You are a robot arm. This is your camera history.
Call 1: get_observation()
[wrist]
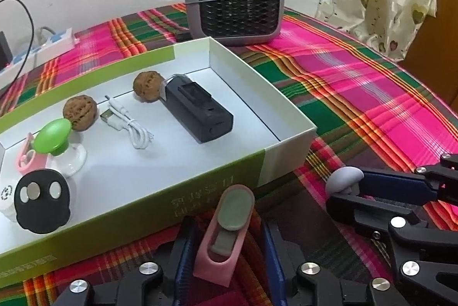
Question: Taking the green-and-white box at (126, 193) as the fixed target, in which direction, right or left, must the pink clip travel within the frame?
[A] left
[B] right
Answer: A

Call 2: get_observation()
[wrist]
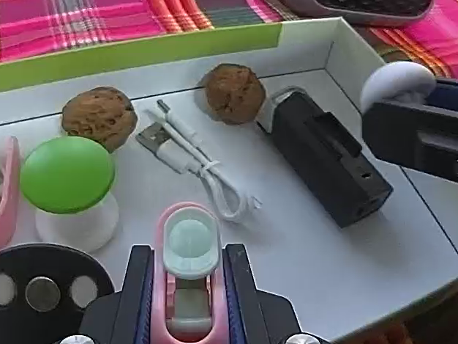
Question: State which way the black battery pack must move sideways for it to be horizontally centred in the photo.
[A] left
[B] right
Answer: A

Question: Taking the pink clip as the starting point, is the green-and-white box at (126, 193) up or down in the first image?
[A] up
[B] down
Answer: A

